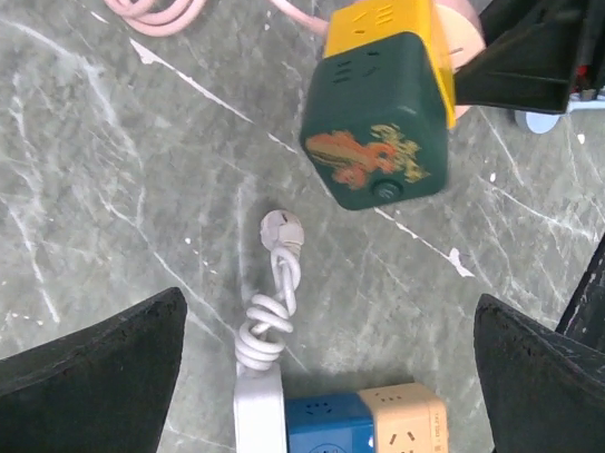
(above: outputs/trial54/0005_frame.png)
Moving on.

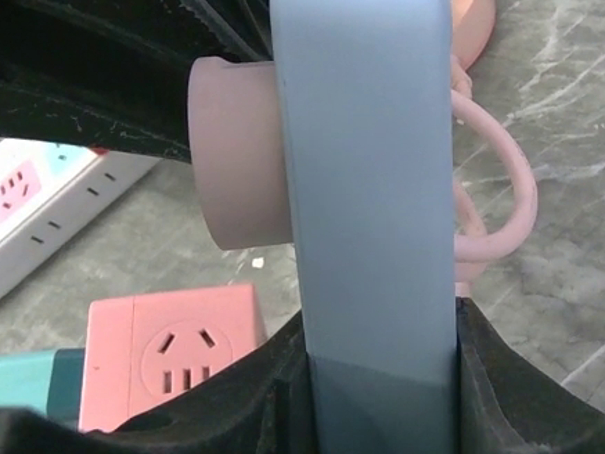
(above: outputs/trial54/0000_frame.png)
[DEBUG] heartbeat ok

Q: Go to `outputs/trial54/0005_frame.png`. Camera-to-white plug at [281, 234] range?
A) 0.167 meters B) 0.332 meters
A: B) 0.332 meters
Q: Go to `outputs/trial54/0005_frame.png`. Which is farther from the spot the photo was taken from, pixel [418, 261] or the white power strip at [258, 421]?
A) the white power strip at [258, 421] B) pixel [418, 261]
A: B) pixel [418, 261]
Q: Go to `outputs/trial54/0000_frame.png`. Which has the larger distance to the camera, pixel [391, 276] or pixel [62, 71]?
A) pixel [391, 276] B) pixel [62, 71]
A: B) pixel [62, 71]
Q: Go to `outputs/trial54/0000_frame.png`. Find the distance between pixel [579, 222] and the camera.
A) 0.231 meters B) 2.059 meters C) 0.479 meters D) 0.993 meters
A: A) 0.231 meters
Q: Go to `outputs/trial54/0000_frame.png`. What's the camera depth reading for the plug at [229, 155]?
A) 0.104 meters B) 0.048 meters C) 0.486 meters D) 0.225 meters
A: A) 0.104 meters
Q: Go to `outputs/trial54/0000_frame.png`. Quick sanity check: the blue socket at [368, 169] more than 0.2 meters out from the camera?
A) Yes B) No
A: B) No
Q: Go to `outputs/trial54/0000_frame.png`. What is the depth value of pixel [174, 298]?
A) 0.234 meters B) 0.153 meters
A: A) 0.234 meters
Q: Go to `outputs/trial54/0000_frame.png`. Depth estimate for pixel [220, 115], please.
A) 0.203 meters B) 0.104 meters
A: B) 0.104 meters
